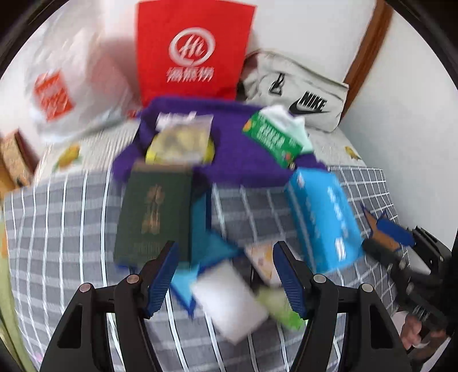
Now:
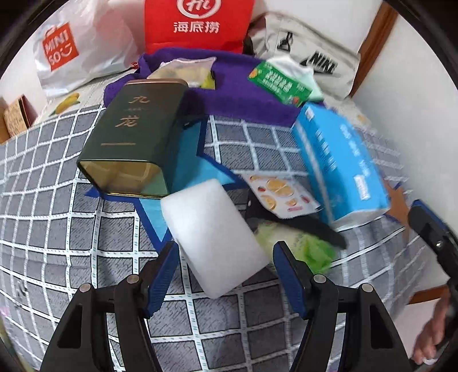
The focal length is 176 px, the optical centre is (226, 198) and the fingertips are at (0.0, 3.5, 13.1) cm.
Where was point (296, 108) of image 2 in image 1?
[289, 171]
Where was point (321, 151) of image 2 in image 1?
[309, 217]
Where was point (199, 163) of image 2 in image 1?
[209, 239]
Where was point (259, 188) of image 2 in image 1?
[259, 261]
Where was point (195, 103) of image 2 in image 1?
[199, 179]
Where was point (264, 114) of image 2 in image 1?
[260, 181]
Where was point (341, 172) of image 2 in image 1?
[324, 240]
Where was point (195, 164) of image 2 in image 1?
[206, 241]
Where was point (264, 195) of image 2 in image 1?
[263, 267]
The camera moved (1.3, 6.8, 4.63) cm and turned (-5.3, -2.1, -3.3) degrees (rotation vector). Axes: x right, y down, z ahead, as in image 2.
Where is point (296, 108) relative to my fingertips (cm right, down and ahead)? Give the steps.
In image 1: (289, 171)
Lens distortion: too large to triangulate
Estimated depth ≈ 20.8 cm
Right of the camera ≈ 9.9 cm
Down from the camera ≈ -12.5 cm
From the fingertips = (right, down, depth) - fingertips = (9.9, -12.5, 20.8) - (0.0, 3.5, 13.1) = (9.9, -16.0, 7.7) cm
Would closing now pinch that exact spot? no
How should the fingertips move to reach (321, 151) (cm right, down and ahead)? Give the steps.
In image 1: (309, 217)
Lens distortion: too large to triangulate
Estimated depth ≈ 17.5 cm
Right of the camera ≈ 10.9 cm
Down from the camera ≈ -5.4 cm
From the fingertips = (right, down, depth) - fingertips = (10.9, -5.4, 17.5) - (0.0, 3.5, 13.1) = (10.9, -8.9, 4.4) cm
Would closing now pinch that exact spot? no
